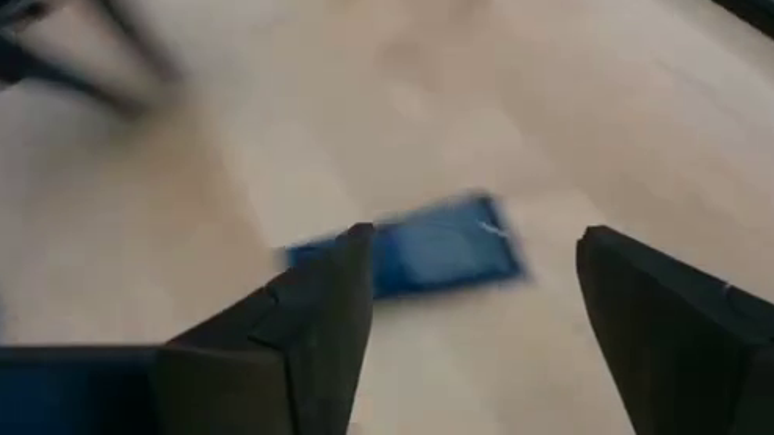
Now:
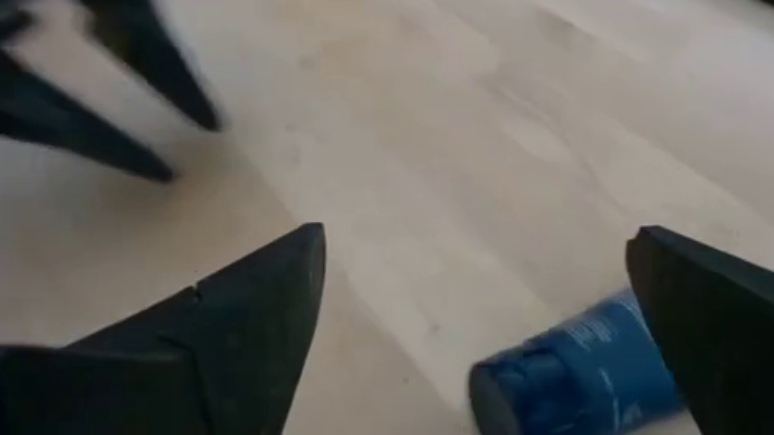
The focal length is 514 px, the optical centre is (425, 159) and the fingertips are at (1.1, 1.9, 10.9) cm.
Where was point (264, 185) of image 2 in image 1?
[206, 123]
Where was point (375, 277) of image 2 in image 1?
[264, 192]
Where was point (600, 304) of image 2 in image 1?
[406, 213]
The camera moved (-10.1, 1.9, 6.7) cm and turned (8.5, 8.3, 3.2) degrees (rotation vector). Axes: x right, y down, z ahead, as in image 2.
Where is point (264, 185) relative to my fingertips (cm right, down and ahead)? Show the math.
Match in image 1: (206, 123)
Lens distortion: small
Corrected for the turn = (206, 123) rotated by (-8.5, -8.3, -3.2) degrees = (111, 215)
Shift in x = 111 - 264 = -153 px
Pixels from centre = 111 - 425 = -314 px
Depth = (focal length × move right - pixels from centre × move ahead) / shift = (514 × (-10.1) - (-314) × 6.7) / (-153) = (-5191.4 - (-2103.8)) / (-153) = -3087.6 / (-153) = 20.2 cm
Right of the camera = (x - centre x) × depth / focal length = (264 - 425) × 20.2 / 514 = -6.3 cm
Down from the camera = (y - centre y) × depth / focal length = (185 - 159) × 20.2 / 514 = 1.0 cm
From the fingertips = (right, down, depth) - fingertips = (-6.3, 1.0, 20.2) - (1.1, 1.9, 10.9) = (-7.4, -0.9, 9.3) cm
Between the fingers? no
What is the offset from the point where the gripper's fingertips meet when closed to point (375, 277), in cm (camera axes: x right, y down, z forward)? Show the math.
Match in image 1: (264, 192)
Lens distortion: small
Corrected for the turn = (264, 192) rotated by (-8.5, -8.3, -3.2) degrees = (177, 286)
Shift in x = 177 - 375 = -198 px
Pixels from centre = 177 - 425 = -248 px
Depth = (focal length × move right - pixels from centre × move ahead) / shift = (514 × (-10.1) - (-248) × 6.7) / (-198) = (-5191.4 - (-1661.6)) / (-198) = -3529.8 / (-198) = 17.8 cm
Right of the camera = (x - centre x) × depth / focal length = (375 - 425) × 17.8 / 514 = -1.7 cm
Down from the camera = (y - centre y) × depth / focal length = (277 - 159) × 17.8 / 514 = 4.1 cm
From the fingertips = (right, down, depth) - fingertips = (-1.7, 4.1, 17.8) - (1.1, 1.9, 10.9) = (-2.8, 2.2, 6.9) cm
Between the fingers? no
